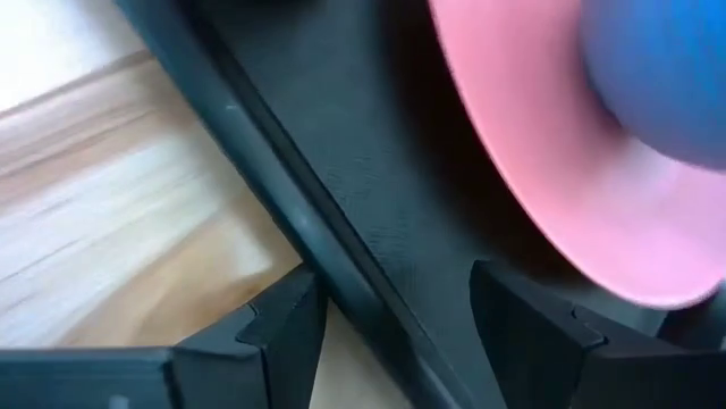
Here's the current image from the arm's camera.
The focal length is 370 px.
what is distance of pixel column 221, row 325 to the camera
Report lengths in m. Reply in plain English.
From the lens, pixel column 221, row 325 is about 0.065 metres away.
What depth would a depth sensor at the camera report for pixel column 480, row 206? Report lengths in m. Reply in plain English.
The distance between the lens and pixel column 480, row 206 is 0.134 metres.
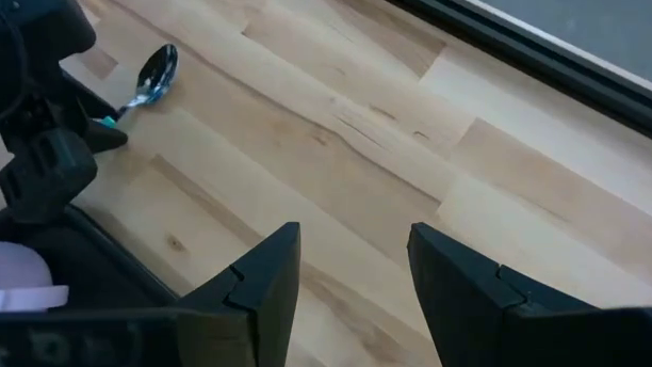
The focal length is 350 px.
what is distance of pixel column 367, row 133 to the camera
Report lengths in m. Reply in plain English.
From the lens, pixel column 367, row 133 is about 0.281 metres away.
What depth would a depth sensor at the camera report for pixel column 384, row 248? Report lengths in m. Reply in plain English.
The distance between the lens and pixel column 384, row 248 is 0.258 metres.
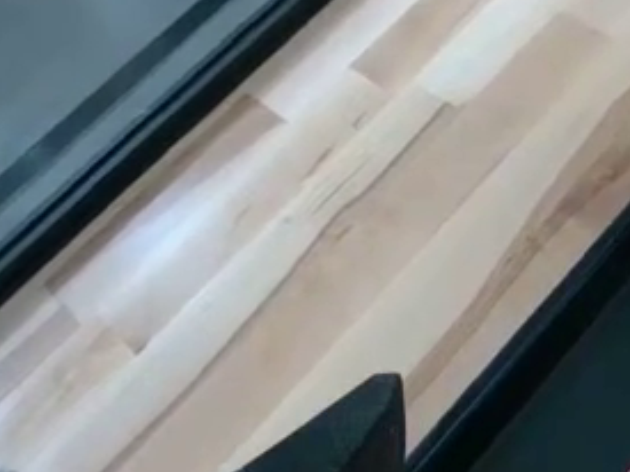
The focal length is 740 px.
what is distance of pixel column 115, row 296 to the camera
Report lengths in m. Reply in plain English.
From the lens, pixel column 115, row 296 is about 0.469 metres away.
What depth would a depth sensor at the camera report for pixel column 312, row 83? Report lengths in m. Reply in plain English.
The distance between the lens and pixel column 312, row 83 is 0.502 metres.
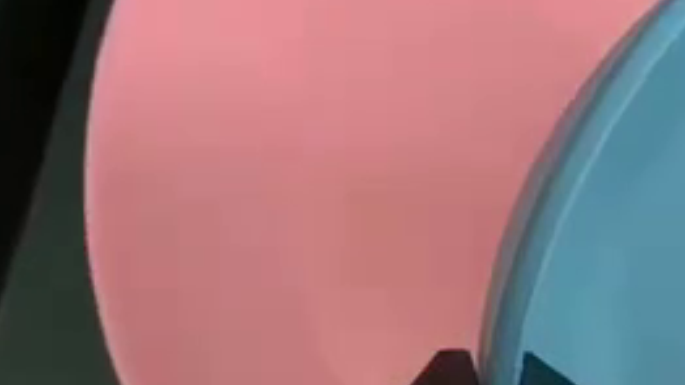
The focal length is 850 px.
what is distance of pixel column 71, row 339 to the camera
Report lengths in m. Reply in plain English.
From the lens, pixel column 71, row 339 is about 0.203 metres away.
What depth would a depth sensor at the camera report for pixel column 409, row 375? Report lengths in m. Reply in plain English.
The distance between the lens and pixel column 409, row 375 is 0.191 metres.
